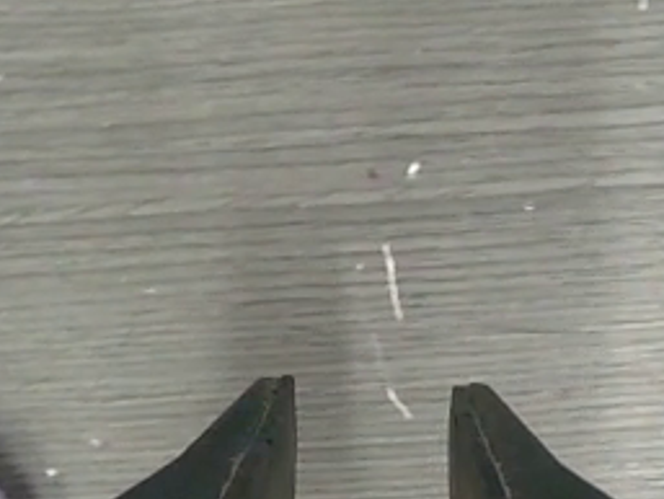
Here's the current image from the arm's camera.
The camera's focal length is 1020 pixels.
Which one is closer to the lens, pixel (298,368) or pixel (463,445), in this image?
a. pixel (463,445)
b. pixel (298,368)
a
Which one is closer to the lens, pixel (580,484) or pixel (158,365), in this image?
a. pixel (158,365)
b. pixel (580,484)
b
the camera and pixel (143,159) less than 7 inches apart?
a. Yes
b. No
b
Tell me how far into the scene pixel (184,308) sits, measured from the camera.
a. 18.6 inches
b. 8.8 inches
b
Give me the range from the camera to pixel (368,466).
a. 14.3 inches
b. 8.7 inches
b
From pixel (368,466), how far is pixel (463,445)?
a. 2.2 inches
b. 4.2 inches
b
